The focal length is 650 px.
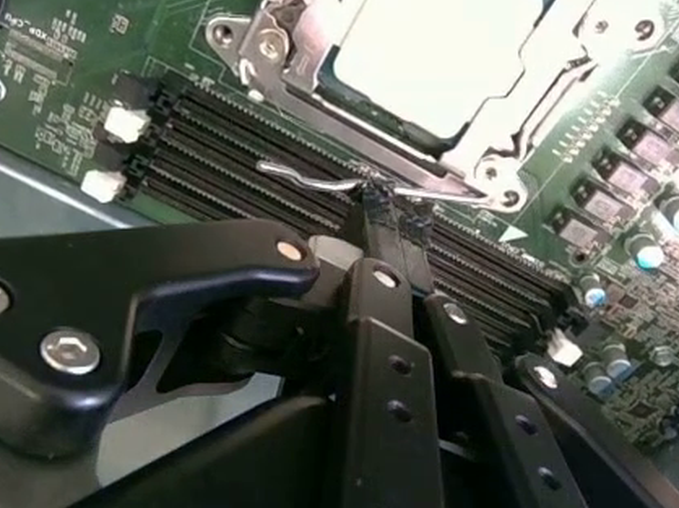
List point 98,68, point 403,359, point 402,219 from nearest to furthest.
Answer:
point 403,359 → point 402,219 → point 98,68

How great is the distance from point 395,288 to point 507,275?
0.096 meters

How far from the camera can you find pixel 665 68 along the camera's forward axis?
17.3cm

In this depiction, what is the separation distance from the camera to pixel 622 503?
0.096 m

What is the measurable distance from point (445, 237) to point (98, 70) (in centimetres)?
11.1

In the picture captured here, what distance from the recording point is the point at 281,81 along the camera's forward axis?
17.6 cm

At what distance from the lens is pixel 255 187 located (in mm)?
194

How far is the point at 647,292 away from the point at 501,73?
0.093 meters

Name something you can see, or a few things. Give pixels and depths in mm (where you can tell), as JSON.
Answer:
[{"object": "cpu cover", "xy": [293, 5], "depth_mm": 163}, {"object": "wire cpu locking lever", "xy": [324, 185]}, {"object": "green motherboard", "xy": [59, 72], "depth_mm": 179}]

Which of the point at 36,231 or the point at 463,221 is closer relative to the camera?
the point at 36,231

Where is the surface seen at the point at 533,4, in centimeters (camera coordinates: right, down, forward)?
(4.7, -6.1, 15.9)

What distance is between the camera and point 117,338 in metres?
0.076

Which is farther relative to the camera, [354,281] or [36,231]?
[36,231]

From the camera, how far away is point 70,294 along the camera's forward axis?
0.258 feet

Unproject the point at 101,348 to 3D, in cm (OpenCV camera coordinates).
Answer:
(-2.7, 1.1, 7.3)

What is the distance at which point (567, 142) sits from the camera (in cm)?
18.4

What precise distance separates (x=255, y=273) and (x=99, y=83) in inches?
4.23

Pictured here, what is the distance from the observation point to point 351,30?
0.536 feet
